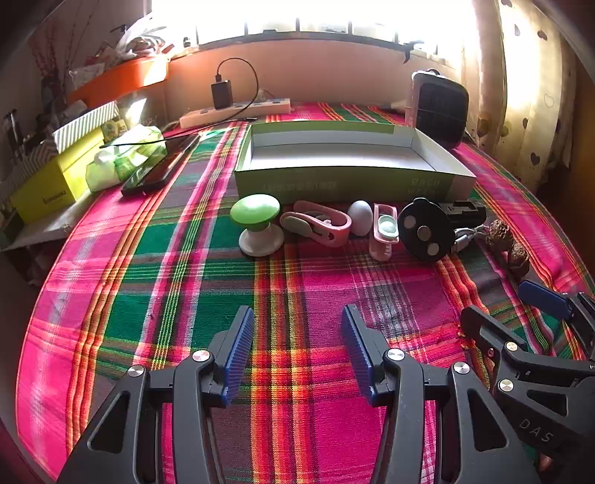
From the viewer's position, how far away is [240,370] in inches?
3.29

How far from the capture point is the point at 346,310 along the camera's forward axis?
4.31 inches

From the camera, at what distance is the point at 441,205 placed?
0.168 metres

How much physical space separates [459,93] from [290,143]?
30.6cm

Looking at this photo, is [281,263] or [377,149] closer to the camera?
[281,263]

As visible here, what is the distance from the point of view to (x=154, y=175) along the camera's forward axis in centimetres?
24.8

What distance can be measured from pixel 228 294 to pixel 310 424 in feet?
0.294

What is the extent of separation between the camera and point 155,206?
0.208m

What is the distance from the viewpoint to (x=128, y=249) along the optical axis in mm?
167

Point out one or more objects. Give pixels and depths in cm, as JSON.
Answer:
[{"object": "empty open box", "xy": [345, 148], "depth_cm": 27.8}]

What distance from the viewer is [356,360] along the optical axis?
87mm

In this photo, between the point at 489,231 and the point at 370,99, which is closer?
the point at 489,231

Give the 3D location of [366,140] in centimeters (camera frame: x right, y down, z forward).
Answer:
(9.9, -16.1, 28.8)

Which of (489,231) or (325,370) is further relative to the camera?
(489,231)

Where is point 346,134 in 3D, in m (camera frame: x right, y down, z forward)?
(0.067, -0.163, 0.281)

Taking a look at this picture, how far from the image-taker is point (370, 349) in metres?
0.079

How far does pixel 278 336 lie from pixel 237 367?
4.2 cm

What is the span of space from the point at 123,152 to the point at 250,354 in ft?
1.124
